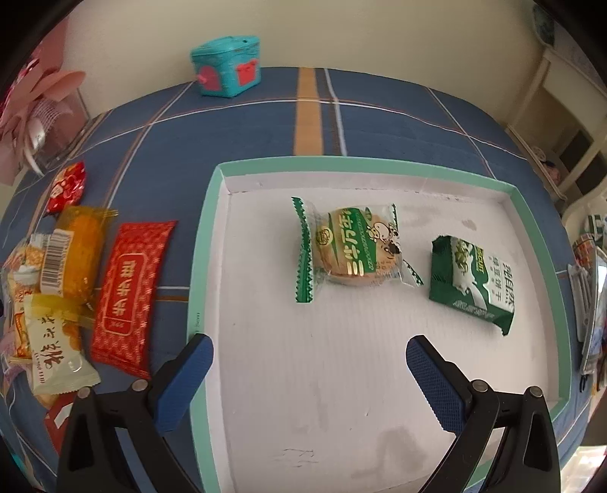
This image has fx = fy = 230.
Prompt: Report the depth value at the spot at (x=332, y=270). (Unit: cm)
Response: 12.7 centimetres from the camera.

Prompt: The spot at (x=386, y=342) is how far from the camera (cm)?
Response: Approximately 12.9 centimetres.

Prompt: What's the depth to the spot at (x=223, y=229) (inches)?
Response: Approximately 5.9 inches.

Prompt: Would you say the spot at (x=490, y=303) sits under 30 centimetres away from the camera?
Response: yes

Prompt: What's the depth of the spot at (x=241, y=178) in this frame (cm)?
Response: It's roughly 15.6 centimetres from the lens.

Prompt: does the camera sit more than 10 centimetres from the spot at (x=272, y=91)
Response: yes

